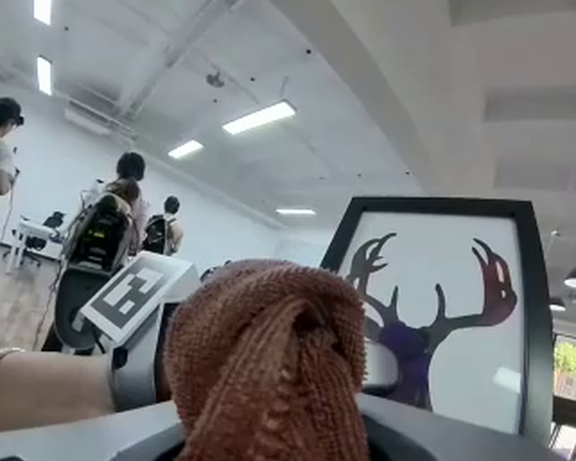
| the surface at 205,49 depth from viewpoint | 3.35 m |
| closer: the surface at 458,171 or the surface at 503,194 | the surface at 458,171 |
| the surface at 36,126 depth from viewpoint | 4.51 m |
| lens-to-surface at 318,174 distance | 6.17 m |
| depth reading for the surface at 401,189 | 5.66 m |
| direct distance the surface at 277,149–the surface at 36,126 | 5.45 m |
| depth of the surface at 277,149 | 5.60 m |
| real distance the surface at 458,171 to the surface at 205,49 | 3.53 m |
